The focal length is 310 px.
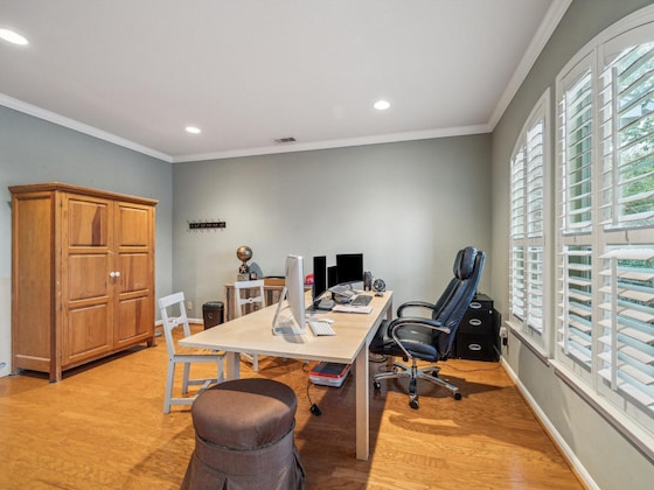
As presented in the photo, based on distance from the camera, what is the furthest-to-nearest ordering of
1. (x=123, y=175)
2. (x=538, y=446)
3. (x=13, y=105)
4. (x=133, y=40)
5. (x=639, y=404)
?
1. (x=123, y=175)
2. (x=13, y=105)
3. (x=133, y=40)
4. (x=538, y=446)
5. (x=639, y=404)

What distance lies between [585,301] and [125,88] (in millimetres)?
3944

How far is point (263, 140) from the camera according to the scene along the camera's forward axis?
4419 millimetres

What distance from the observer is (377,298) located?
10.6 feet

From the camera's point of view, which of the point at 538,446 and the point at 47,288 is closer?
the point at 538,446

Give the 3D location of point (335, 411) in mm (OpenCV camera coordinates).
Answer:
(73, 1286, 2417)

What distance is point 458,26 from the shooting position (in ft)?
6.87

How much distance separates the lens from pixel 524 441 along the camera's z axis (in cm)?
198

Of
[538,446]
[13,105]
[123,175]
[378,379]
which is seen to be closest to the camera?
[538,446]

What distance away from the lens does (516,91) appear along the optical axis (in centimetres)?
281

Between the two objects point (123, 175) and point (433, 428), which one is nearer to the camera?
point (433, 428)

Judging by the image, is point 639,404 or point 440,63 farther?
point 440,63

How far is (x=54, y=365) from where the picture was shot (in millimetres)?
3063

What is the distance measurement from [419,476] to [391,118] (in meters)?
3.38

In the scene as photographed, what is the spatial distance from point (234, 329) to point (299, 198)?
9.55 feet

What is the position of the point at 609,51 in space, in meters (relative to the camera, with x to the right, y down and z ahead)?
(1.30, -0.89, 1.40)

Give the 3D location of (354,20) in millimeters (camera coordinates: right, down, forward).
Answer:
(185, -1477, 2051)

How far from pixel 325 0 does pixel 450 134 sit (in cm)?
262

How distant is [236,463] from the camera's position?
1379mm

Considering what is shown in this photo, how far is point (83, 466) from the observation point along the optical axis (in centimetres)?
188

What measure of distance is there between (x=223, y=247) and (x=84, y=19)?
3291 millimetres

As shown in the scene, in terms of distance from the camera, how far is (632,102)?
1.23m

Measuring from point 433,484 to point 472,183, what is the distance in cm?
333
